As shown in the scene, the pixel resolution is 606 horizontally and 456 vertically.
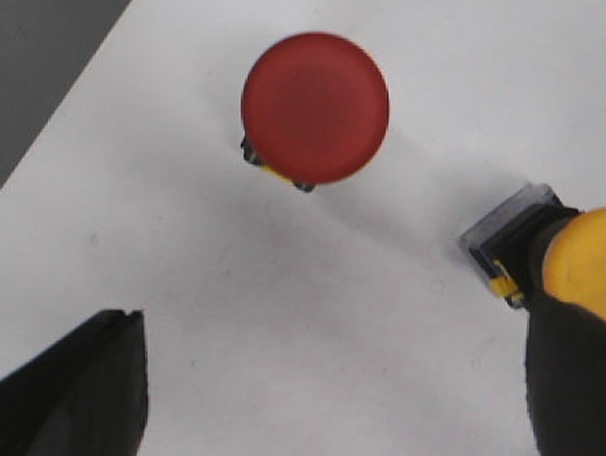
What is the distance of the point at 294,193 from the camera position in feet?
0.82

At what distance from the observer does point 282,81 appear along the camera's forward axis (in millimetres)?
171

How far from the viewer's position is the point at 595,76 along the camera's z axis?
25.2 cm

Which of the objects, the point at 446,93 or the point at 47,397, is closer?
the point at 47,397

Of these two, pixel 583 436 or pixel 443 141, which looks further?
pixel 443 141

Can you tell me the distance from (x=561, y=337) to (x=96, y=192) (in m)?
0.18

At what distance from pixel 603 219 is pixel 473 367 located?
9.7cm

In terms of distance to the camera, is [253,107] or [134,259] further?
[134,259]

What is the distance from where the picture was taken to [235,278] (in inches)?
9.86

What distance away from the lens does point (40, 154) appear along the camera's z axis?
24.2 cm

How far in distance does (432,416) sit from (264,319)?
0.246ft

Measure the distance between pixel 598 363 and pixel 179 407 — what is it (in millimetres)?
188

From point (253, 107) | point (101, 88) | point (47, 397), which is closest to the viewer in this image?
point (47, 397)

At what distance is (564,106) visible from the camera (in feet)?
0.83

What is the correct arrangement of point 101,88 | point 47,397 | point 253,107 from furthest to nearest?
point 101,88, point 253,107, point 47,397

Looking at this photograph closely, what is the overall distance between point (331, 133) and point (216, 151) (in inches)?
3.27

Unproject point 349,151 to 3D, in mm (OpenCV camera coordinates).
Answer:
(12, -20, 173)

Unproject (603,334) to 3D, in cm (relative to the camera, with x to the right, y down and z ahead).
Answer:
(4.3, 1.5, 9.6)

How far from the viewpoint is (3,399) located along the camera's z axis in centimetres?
8.3

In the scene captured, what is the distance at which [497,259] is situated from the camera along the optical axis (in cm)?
22.1

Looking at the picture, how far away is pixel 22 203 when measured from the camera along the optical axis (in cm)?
24.3

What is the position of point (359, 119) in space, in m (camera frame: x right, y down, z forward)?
(0.015, -0.028, 0.173)

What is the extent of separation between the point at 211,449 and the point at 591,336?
0.19 meters
